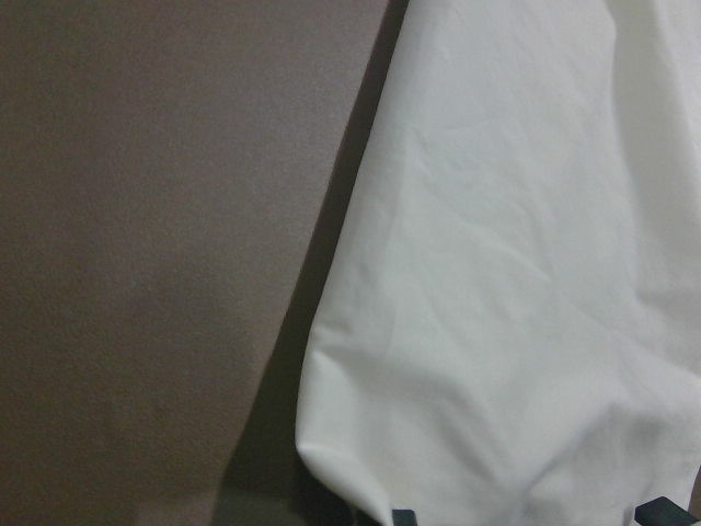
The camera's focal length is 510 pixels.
camera depth of point (176, 322) (inches) = 5.9
lens-to-point (340, 456) distance (inches) = 6.3
point (311, 272) camera depth (inches) = 7.1
point (60, 316) depth estimate (inches) = 5.2
point (322, 106) vs point (136, 432) depth delta (inches) = 1.9
viewer distance to point (456, 105) (inches) = 8.5
